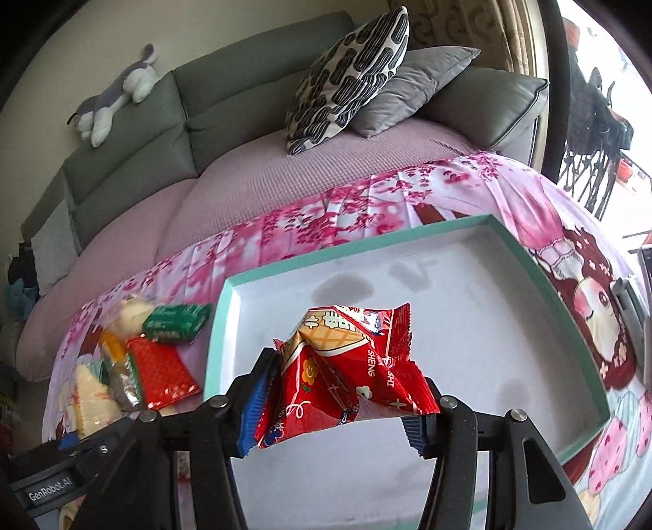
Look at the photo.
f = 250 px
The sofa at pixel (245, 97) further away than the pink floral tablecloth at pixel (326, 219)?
yes

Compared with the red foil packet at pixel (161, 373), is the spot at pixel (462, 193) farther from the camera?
yes

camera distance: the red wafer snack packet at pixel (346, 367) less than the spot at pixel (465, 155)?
yes

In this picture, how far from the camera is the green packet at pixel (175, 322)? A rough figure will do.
22 cm

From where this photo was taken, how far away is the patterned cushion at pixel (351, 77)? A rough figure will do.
36 cm

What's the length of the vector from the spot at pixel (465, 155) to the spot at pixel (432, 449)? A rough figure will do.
48 cm

